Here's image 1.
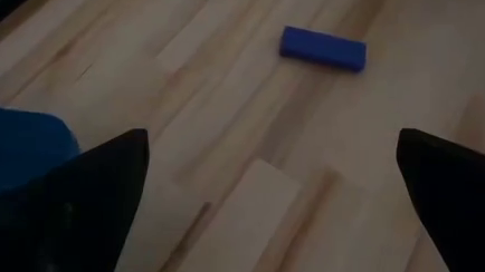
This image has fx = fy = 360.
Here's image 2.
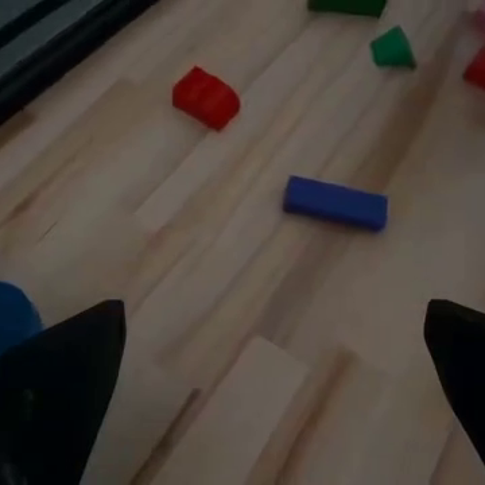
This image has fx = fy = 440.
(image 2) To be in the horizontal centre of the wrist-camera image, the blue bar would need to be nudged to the left.
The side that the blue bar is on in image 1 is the right.
